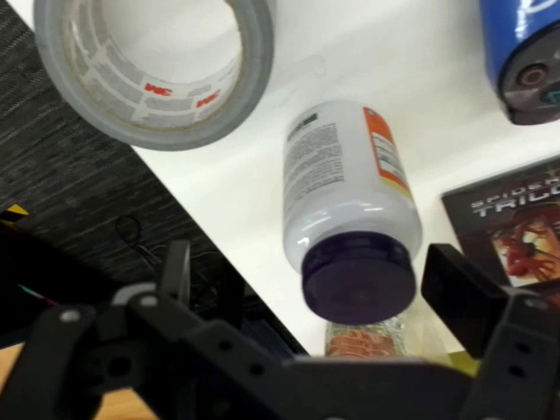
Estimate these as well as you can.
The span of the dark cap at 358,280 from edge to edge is 4.4 centimetres.
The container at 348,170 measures 5.7 centimetres across.
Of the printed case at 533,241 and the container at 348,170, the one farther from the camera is the printed case.
